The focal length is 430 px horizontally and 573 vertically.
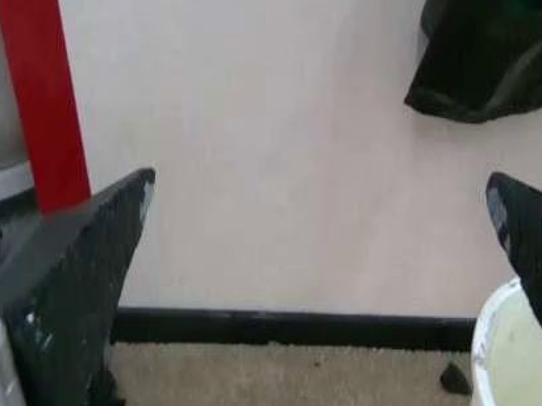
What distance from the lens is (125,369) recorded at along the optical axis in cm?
69.3

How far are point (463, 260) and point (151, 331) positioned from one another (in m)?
0.506

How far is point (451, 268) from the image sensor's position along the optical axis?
65.3 cm

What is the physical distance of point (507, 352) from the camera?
1.446ft

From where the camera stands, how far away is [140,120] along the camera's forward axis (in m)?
0.570

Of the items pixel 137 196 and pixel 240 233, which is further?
pixel 240 233

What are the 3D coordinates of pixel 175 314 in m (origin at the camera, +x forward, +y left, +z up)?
(0.706, 0.155, -0.137)

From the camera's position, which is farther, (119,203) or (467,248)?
(467,248)

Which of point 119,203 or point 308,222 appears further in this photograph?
point 308,222

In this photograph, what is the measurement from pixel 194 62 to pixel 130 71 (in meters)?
0.082

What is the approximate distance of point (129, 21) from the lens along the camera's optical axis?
51.5cm

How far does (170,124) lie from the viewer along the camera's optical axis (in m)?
0.571

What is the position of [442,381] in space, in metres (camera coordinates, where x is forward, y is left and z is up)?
(0.680, -0.276, -0.215)

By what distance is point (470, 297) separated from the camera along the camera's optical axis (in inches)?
26.56

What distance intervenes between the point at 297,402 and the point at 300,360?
0.196ft

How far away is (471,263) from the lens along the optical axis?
647 mm

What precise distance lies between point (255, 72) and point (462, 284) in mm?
410

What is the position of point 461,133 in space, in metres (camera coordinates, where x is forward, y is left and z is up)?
(0.561, -0.255, 0.070)

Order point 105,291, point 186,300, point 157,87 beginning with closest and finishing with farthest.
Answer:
1. point 105,291
2. point 157,87
3. point 186,300

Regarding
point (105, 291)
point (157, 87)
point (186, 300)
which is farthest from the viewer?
point (186, 300)

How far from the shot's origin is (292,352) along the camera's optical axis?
0.713 metres

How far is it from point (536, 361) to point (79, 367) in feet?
1.661

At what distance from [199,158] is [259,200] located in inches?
3.80
